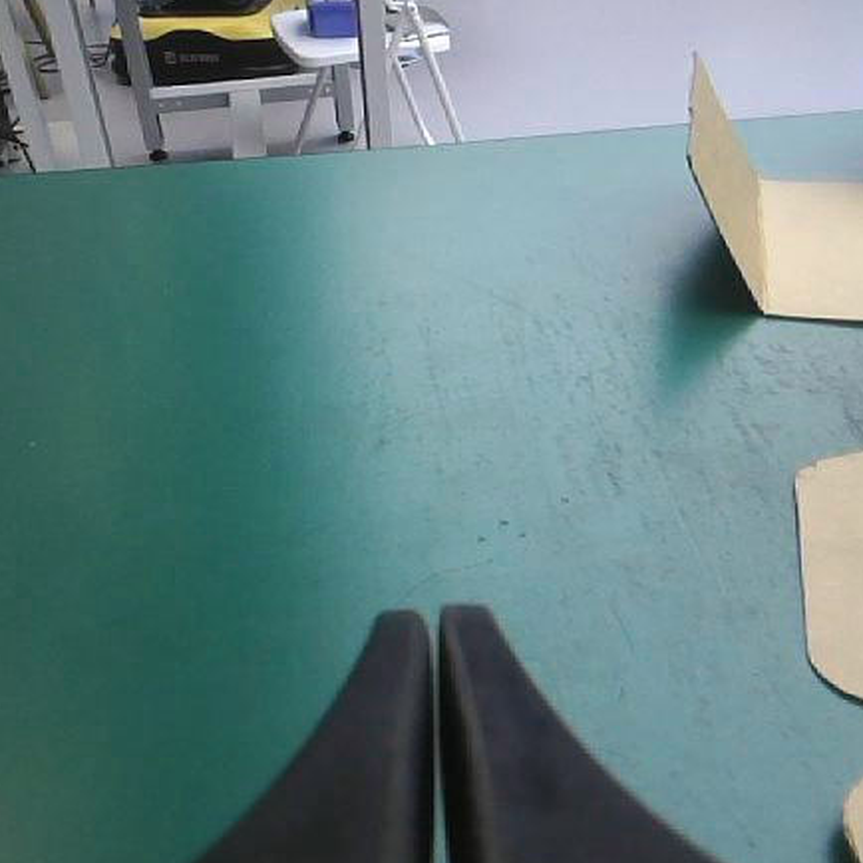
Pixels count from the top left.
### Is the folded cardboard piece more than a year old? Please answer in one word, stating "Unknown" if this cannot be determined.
Unknown

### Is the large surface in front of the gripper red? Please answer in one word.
No

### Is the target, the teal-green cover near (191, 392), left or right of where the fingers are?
left

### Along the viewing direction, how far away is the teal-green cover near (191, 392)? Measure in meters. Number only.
0.499

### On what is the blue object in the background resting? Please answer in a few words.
On a white folding stool

